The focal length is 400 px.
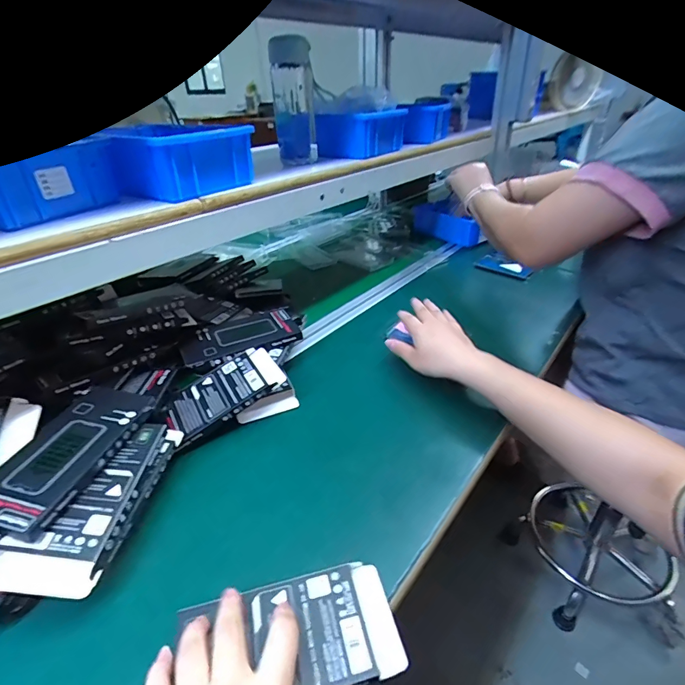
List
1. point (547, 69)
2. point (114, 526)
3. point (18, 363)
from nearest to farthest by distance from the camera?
1. point (114, 526)
2. point (18, 363)
3. point (547, 69)

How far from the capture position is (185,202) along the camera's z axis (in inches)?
17.30

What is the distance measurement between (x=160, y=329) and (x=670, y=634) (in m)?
1.17

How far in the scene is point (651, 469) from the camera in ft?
1.14

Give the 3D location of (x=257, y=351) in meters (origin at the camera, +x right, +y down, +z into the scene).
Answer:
(-0.109, 0.011, 0.516)

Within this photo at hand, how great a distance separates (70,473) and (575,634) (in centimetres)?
106.8

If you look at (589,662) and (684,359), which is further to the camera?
(589,662)

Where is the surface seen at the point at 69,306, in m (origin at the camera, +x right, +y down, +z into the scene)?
(-0.350, -0.046, 0.519)

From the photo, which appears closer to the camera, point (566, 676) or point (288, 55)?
point (288, 55)

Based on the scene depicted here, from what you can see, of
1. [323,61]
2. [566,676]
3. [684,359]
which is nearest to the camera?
[684,359]

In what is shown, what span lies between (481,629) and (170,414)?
0.87m

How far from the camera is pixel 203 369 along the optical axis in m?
0.50

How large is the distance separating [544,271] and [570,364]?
173mm

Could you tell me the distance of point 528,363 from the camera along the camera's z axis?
28.43 inches

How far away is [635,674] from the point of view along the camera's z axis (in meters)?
0.83

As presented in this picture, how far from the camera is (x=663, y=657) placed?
840mm

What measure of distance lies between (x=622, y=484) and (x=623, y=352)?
316 mm

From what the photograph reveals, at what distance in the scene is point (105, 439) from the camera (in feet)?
1.23

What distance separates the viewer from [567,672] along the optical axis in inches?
33.22

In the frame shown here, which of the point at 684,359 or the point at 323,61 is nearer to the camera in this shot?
the point at 684,359

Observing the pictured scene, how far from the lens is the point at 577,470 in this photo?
0.40 m

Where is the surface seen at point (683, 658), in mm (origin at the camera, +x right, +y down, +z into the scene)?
(695, 644, 826)

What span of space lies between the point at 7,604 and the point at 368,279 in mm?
770
